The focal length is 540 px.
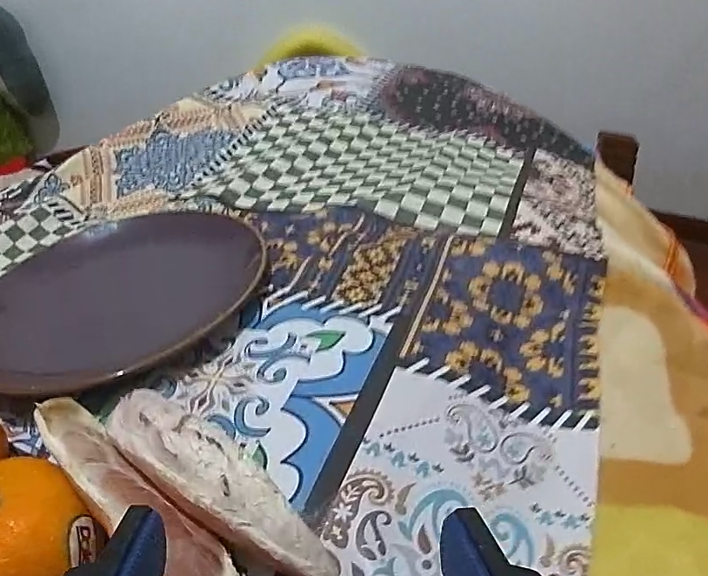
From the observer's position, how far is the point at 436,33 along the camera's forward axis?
1299 mm

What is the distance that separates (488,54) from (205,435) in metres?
1.397

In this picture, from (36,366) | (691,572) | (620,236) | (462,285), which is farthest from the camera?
(620,236)

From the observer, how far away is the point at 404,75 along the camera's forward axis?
623mm

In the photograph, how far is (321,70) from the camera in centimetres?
62.5

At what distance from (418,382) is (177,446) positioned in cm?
11.2

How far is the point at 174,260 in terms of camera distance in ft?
1.054

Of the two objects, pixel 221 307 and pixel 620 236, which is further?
pixel 620 236

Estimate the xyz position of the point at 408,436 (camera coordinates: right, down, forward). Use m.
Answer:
(0.021, 0.056, 0.201)

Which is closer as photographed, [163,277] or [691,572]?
[691,572]

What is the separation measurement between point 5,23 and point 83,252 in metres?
1.505

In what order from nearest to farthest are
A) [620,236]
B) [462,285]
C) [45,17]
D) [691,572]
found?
1. [691,572]
2. [462,285]
3. [620,236]
4. [45,17]

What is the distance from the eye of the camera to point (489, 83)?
53.32 inches

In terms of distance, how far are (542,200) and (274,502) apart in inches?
13.46

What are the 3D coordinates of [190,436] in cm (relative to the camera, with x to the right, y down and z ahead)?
(-4.8, 4.3, 14.9)

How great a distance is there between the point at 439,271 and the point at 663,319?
13.6 cm

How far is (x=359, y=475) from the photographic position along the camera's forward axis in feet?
0.604

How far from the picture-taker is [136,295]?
29.6 centimetres

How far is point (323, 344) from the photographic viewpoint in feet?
0.802

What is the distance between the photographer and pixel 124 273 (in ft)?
1.041

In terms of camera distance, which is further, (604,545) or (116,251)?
(116,251)

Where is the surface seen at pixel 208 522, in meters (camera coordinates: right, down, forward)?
(-0.042, 0.067, 0.140)

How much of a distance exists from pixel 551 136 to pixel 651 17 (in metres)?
1.008
